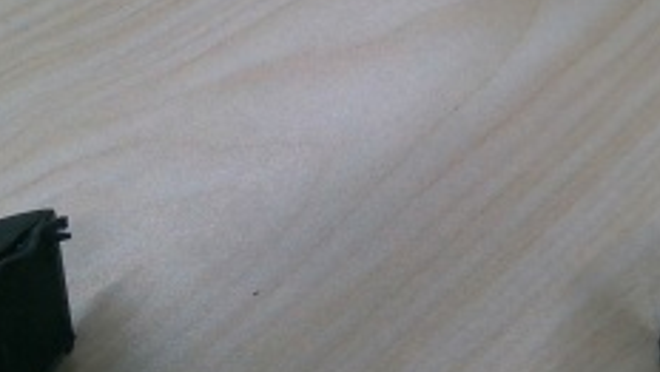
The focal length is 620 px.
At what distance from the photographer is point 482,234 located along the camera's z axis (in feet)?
0.347

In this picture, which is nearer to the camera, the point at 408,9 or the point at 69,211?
the point at 69,211

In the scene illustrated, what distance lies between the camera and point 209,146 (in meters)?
0.113

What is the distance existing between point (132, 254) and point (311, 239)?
3.0 centimetres

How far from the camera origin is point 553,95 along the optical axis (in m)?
0.119

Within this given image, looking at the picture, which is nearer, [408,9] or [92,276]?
[92,276]

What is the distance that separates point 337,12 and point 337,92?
20 millimetres

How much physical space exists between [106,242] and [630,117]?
9.8cm

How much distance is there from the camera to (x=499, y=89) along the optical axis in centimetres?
12.0

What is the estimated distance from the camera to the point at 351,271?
0.102 metres

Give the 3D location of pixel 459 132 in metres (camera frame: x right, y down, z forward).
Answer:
(0.024, -0.010, 0.115)

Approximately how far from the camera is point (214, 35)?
125 millimetres

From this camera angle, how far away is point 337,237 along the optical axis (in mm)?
105

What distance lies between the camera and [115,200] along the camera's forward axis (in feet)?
0.353

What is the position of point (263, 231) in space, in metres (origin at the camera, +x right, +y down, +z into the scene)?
(-0.012, 0.008, 0.105)

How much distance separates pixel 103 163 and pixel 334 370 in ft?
0.182

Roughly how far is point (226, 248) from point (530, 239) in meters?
0.052

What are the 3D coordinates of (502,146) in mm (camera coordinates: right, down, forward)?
(31, -7, 114)

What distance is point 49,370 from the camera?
80 mm

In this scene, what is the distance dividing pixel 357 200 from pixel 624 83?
5.8 centimetres
